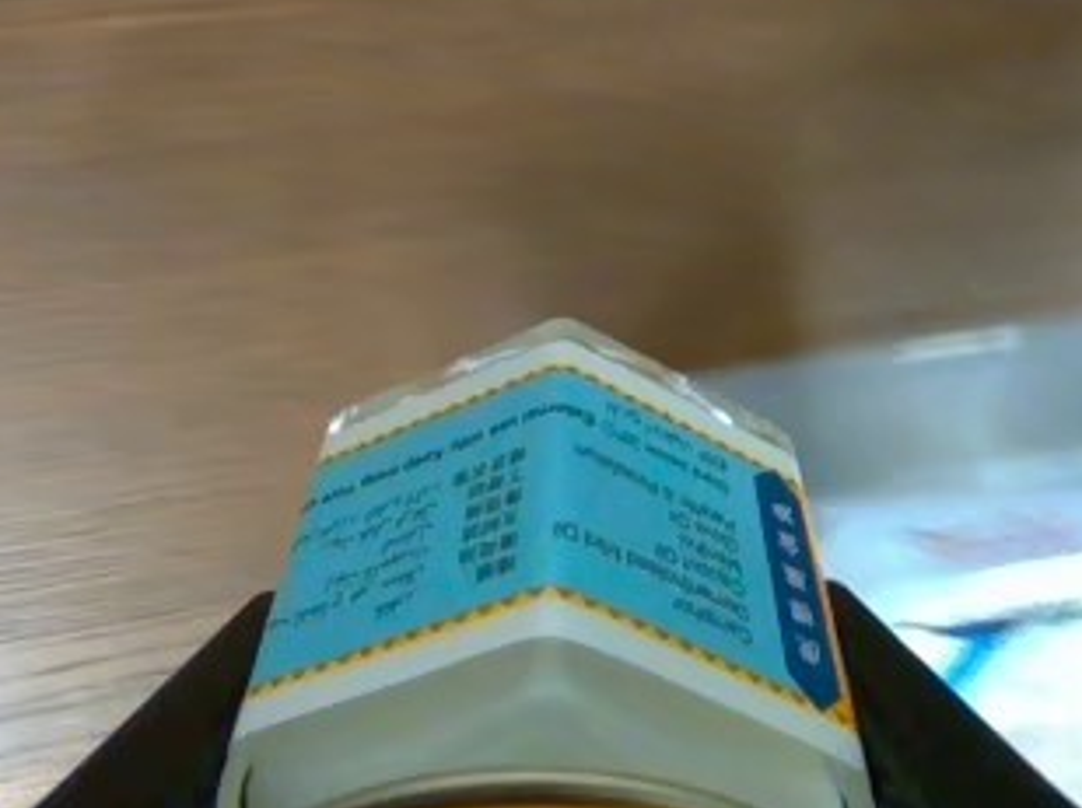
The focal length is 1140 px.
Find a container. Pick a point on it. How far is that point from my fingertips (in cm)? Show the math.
Where the fingertips would meet: pixel (550, 646), depth ~ 9.5 cm
Container: pixel (551, 666), depth ~ 6.3 cm
Forward = object depth - fingertip depth = 6.3 - 9.5 = -3.2 cm
Right of the fingertips ~ 0.0 cm
Down from the fingertips ~ -1.0 cm
Straight-line distance = sqrt(forward**2 + right**2 + down**2) = sqrt((-3.2)**2 + 0.0**2 + (-1.0)**2) = 3.4 cm
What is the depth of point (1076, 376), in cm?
27.0
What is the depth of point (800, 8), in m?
0.235
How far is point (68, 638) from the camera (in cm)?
26.2
